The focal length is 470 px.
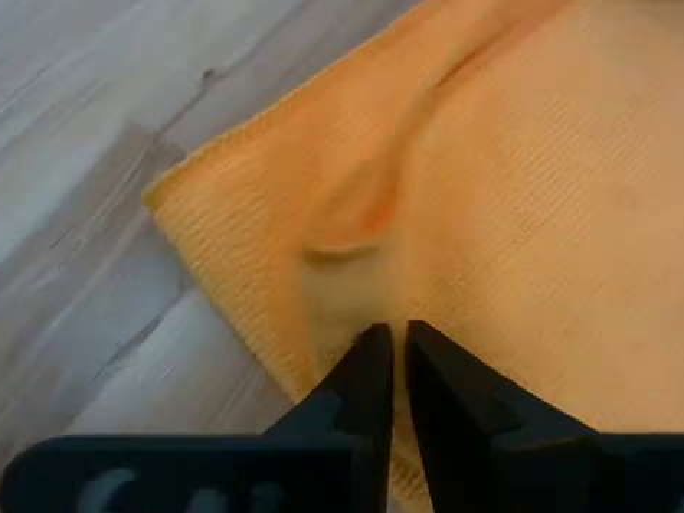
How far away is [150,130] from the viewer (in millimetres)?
122

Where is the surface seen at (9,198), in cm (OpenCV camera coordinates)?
(-7.8, -1.4, 11.0)

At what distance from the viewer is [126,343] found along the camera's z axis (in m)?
0.105

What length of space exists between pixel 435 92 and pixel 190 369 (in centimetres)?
10.0

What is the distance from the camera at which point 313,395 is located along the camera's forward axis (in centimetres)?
7.0

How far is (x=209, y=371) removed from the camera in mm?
106

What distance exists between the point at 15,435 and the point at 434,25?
0.152 meters

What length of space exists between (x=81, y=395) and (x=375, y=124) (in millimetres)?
97

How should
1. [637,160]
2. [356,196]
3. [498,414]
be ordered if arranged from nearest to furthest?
1. [498,414]
2. [356,196]
3. [637,160]

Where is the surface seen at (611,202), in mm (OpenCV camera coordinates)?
(79, -16, 135)

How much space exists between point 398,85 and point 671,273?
0.096 meters

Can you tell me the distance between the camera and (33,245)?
10.7 cm

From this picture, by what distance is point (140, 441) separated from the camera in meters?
0.036

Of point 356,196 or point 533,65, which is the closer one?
point 356,196

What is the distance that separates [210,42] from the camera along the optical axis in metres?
0.135

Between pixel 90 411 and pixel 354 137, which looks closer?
pixel 90 411

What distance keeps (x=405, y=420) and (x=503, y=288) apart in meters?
0.043

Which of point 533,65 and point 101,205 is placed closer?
point 101,205

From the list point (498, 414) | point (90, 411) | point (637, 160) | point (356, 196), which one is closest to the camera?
point (498, 414)

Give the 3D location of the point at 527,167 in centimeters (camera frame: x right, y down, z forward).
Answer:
(5.3, -2.5, 13.3)

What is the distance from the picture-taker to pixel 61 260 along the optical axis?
0.107 meters

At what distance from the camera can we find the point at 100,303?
0.348 feet
